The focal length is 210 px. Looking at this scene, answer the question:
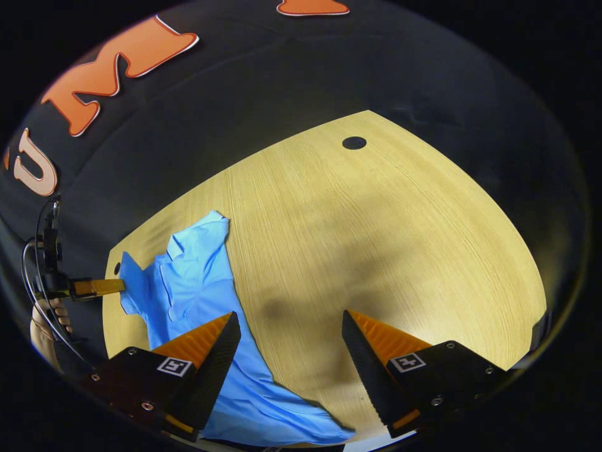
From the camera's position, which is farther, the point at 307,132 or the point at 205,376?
the point at 307,132

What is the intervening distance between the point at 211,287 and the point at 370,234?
276 millimetres

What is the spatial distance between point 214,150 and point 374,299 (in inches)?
19.58

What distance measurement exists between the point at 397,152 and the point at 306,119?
25.3cm

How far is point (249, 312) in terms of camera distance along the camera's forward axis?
0.27 meters

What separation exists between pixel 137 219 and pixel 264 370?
2.115 ft

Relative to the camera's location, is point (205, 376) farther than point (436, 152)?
No

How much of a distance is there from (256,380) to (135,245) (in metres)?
0.60

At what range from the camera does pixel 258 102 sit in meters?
0.36

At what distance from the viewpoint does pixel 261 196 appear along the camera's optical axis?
0.40 m

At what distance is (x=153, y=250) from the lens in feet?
1.44

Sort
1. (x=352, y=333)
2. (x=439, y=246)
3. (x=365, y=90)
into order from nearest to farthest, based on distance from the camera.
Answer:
(x=352, y=333)
(x=439, y=246)
(x=365, y=90)

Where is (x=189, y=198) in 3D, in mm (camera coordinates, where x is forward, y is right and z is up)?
(506, -314, 91)

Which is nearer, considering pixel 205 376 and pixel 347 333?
pixel 205 376

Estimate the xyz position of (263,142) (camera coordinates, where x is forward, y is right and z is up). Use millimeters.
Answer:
(489, -97, 252)

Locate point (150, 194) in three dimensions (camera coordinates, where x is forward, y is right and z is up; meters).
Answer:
(0.465, -0.439, 0.110)

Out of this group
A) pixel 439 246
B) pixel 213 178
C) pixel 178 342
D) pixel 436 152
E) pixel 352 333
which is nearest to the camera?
pixel 178 342

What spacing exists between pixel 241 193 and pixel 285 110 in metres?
0.25

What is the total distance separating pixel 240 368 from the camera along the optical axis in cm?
20.9

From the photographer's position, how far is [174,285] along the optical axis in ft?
1.09

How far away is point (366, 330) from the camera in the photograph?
0.352ft

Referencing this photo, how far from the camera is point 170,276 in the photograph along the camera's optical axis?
0.35 metres

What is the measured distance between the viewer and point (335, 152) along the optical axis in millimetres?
407
